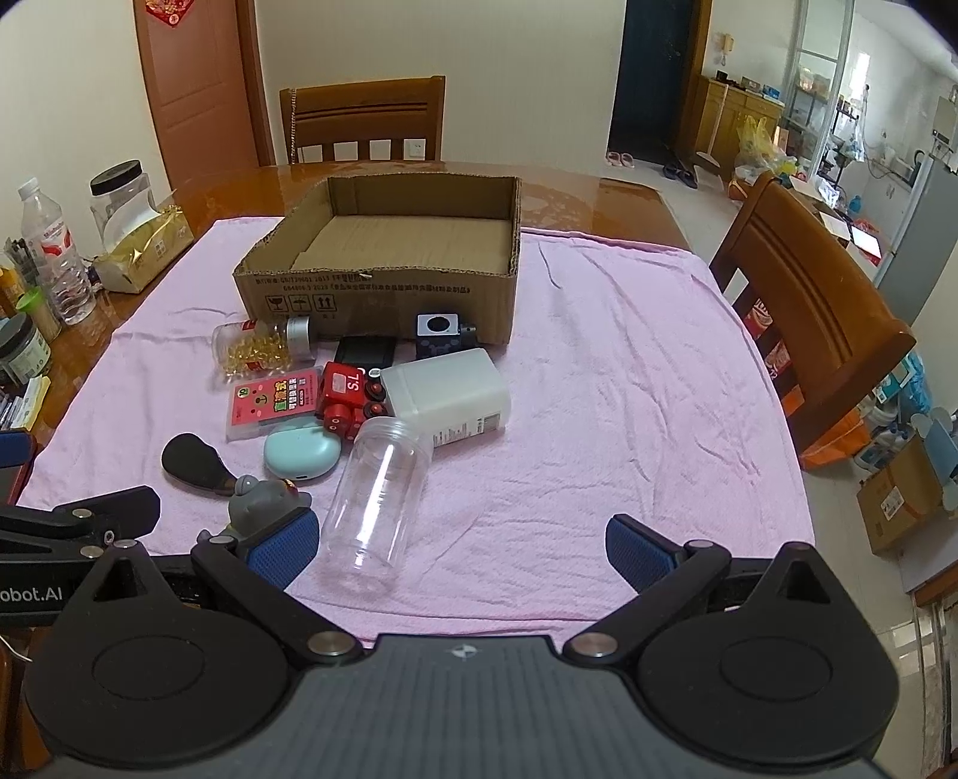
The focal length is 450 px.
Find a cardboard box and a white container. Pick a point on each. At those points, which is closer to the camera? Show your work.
Cardboard box: pixel (370, 253), depth: about 47.9 cm
White container: pixel (454, 396), depth: about 31.3 cm
Compare the depths: 31.3 < 47.9
Closer to the camera: white container
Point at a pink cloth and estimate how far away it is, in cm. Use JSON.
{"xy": [646, 409], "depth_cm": 35.5}
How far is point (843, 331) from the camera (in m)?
0.353
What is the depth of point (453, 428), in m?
0.313
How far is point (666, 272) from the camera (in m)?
0.493
